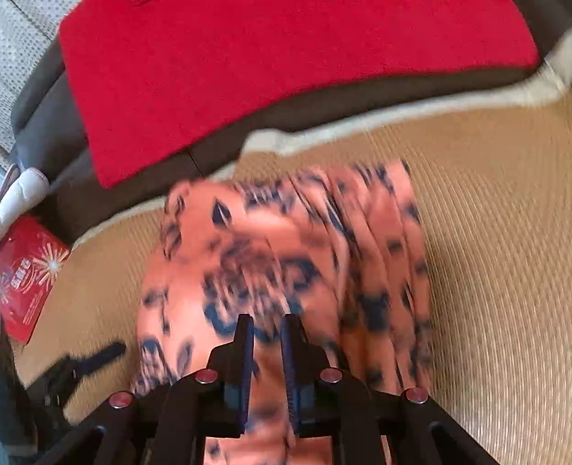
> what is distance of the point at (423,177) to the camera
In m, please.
0.276 m.
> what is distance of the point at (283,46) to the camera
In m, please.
0.378 m.
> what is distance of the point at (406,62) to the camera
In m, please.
0.348 m.
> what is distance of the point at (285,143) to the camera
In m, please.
0.408 m.
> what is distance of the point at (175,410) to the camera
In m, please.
0.059 m.
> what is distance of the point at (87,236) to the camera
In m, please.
0.616 m.
